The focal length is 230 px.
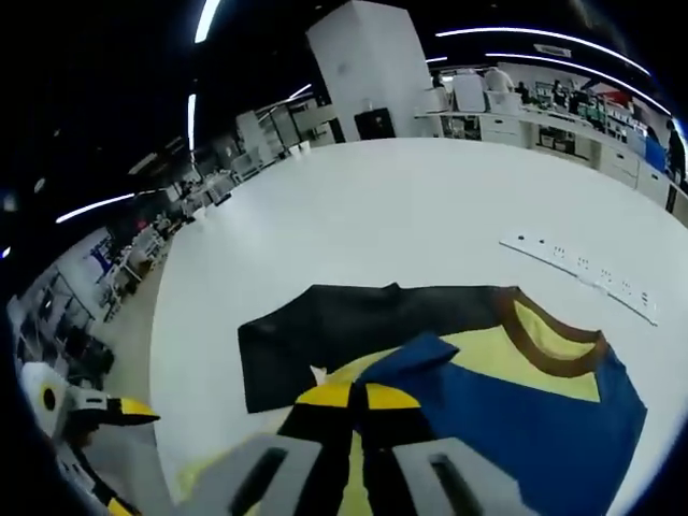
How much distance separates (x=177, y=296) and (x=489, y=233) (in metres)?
0.658

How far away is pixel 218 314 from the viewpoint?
32.9cm

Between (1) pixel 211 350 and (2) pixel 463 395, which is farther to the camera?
(1) pixel 211 350

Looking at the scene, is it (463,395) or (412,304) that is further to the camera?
(412,304)

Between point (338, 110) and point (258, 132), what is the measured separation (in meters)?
3.415

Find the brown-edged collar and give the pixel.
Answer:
[548, 343]

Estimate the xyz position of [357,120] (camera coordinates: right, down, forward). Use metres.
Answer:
(0.039, -1.738, 2.082)

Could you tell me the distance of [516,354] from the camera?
15.6 centimetres

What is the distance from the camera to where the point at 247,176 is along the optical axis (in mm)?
4077

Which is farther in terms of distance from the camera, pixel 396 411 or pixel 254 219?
pixel 254 219

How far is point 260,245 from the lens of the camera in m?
0.464

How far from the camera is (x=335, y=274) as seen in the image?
0.313 m

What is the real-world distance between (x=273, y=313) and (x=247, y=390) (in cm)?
11.1

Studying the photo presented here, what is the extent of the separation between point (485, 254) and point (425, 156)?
0.506m

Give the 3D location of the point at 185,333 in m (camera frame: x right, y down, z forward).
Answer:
(-0.305, 0.102, 0.319)

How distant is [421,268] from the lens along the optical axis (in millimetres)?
275

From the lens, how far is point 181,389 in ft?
0.748

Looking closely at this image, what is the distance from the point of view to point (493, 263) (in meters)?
0.243
